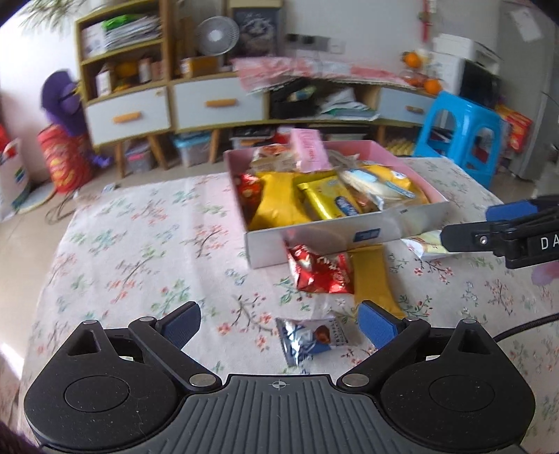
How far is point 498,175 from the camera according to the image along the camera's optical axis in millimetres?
1351

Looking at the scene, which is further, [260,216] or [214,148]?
[214,148]

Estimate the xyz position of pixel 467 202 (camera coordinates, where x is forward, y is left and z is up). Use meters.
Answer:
(0.374, -0.332, 0.070)

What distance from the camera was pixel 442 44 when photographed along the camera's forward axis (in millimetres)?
974

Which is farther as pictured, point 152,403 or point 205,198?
point 205,198

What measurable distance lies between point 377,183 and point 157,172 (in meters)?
1.07

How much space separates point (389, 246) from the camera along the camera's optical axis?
277 mm

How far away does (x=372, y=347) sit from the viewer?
0.19 metres

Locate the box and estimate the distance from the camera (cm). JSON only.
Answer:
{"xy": [335, 230], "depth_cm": 24.6}

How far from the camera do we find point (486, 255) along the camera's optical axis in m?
0.27

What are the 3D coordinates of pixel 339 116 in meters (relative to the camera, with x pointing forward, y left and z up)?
(1.057, -0.265, 0.560)

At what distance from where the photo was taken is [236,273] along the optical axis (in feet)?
0.82

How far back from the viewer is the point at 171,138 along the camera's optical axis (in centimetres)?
105.0

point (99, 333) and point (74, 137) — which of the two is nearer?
point (99, 333)

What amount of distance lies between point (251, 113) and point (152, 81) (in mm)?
474

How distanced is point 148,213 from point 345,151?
1.045ft

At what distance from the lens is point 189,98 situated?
0.88 meters

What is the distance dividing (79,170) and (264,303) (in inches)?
50.07
